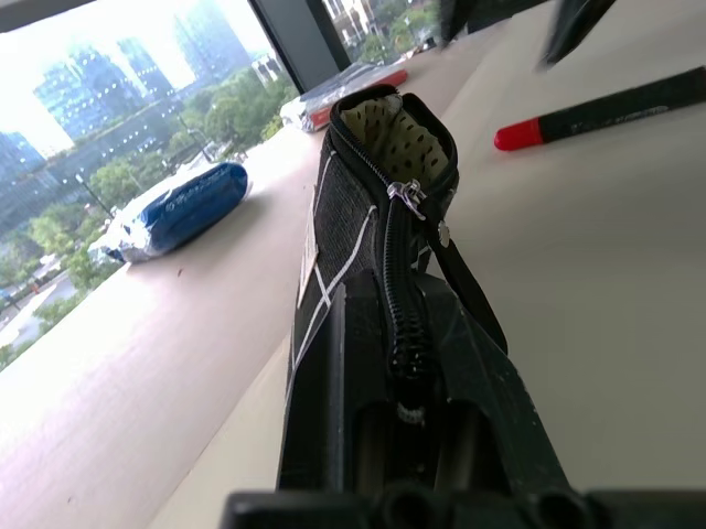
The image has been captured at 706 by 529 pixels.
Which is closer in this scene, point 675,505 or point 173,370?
point 675,505

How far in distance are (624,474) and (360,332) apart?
0.341 ft

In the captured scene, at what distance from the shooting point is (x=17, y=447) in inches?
11.79

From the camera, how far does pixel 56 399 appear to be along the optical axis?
33.6 cm

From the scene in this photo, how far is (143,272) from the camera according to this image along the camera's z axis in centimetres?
50.2

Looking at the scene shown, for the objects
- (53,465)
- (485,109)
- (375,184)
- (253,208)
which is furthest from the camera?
(253,208)

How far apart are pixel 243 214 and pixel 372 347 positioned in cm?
44.1

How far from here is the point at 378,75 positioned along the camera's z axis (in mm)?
649

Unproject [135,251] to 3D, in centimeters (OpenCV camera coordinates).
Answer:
(-26.0, -1.9, 52.0)

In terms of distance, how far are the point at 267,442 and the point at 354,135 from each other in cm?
14.1

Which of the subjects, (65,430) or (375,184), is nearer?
(375,184)

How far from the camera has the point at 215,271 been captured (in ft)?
1.262

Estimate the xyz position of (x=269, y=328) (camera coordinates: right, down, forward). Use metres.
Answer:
(-0.051, 0.038, 0.268)

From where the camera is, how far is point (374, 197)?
0.384ft

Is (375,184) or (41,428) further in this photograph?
(41,428)

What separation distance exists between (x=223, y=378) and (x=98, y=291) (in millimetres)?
380

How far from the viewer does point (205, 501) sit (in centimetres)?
18.7

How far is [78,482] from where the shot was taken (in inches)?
9.30

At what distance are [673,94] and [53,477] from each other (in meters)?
0.425

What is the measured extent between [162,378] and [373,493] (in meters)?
0.257

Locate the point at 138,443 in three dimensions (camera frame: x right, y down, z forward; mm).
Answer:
(-118, 98, 239)

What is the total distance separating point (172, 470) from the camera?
211 mm

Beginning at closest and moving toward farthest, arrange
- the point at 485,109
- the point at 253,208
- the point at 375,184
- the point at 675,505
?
the point at 675,505 < the point at 375,184 < the point at 485,109 < the point at 253,208
